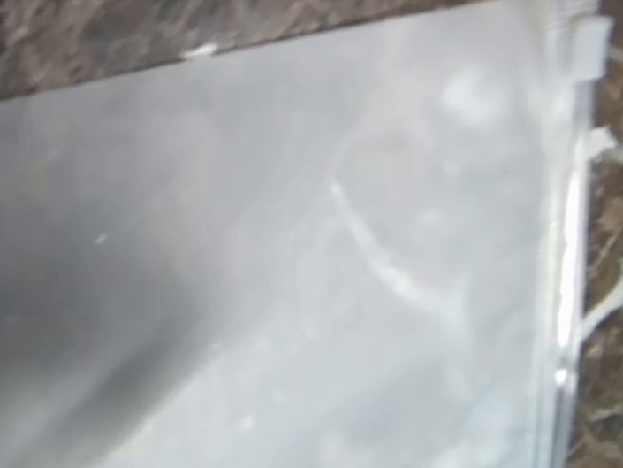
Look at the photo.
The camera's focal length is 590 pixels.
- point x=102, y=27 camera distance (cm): 9
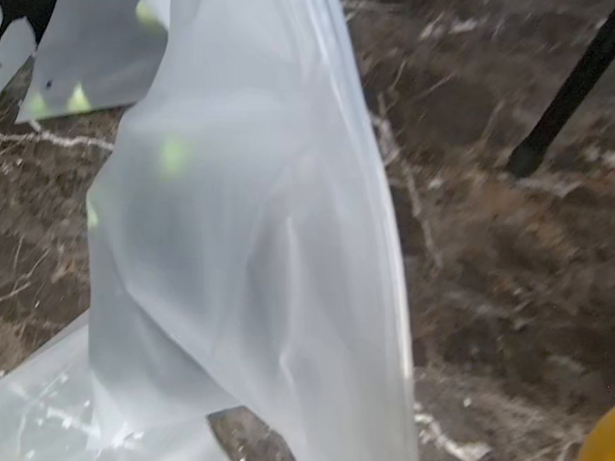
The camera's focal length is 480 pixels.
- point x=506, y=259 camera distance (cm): 31
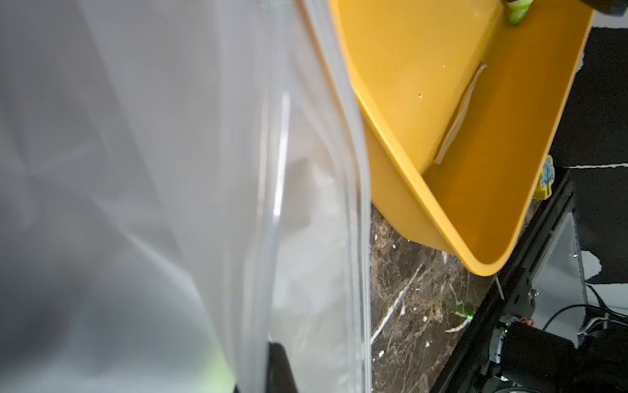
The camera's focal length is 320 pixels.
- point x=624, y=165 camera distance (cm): 55
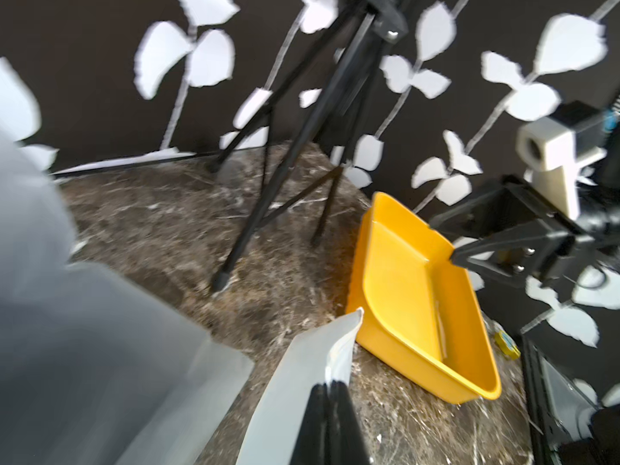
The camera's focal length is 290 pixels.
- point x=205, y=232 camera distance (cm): 40
